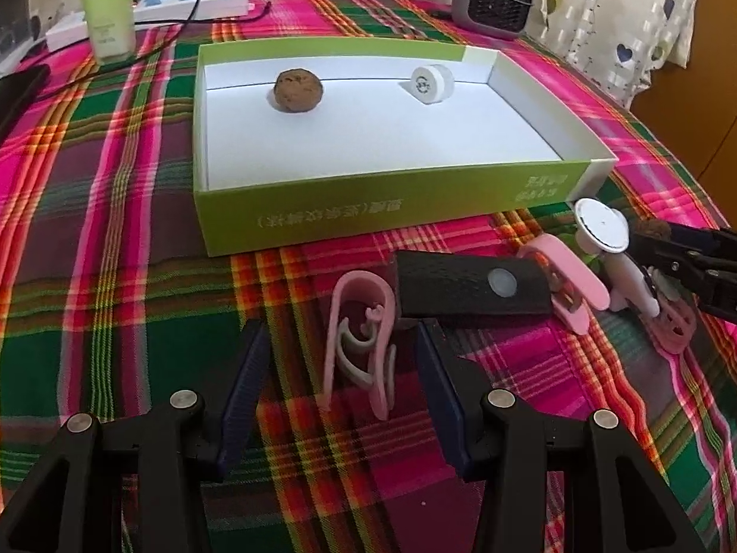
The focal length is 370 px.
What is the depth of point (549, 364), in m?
0.129
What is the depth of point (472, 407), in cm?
7.2
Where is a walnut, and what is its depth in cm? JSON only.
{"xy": [300, 90], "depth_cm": 20.3}
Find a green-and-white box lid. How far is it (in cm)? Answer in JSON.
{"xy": [317, 217], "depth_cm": 14.3}
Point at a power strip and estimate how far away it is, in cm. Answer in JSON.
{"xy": [190, 3], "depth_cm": 31.9}
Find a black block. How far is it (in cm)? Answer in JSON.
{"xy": [472, 291], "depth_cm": 12.3}
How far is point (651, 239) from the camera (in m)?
0.147
